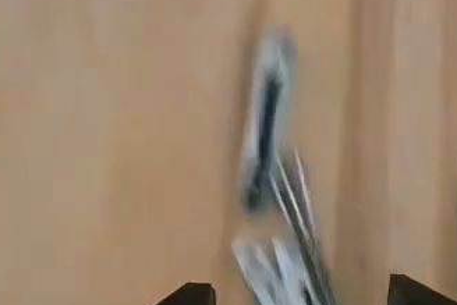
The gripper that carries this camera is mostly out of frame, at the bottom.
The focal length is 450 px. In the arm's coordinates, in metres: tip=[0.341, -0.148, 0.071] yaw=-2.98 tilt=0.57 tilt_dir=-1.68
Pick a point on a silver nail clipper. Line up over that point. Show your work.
Silver nail clipper: at (289, 298)
Where the gripper would land: (250, 296)
Error right in the picture ≈ 0.016 m
Error up in the picture ≈ -0.001 m
Picture right, in the arm's axes = (cos(yaw), sin(yaw)) = (cos(-2.98), sin(-2.98)) = (-0.987, -0.161)
Picture up, in the arm's axes = (-sin(yaw), cos(yaw)) = (0.161, -0.987)
Move = error right * picture right + error up * picture up = 0.016 * (-0.987, -0.161) + (-0.001) * (0.161, -0.987) = (-0.016, -0.002) m
Target = tip + move = (0.341, -0.148) + (-0.016, -0.002) = (0.325, -0.150) m
Length of the move = sqrt((-0.016)^2 + (-0.002)^2) = 0.016 m
Already lined up (within 0.02 m)? 0.016 < 0.02, so yes
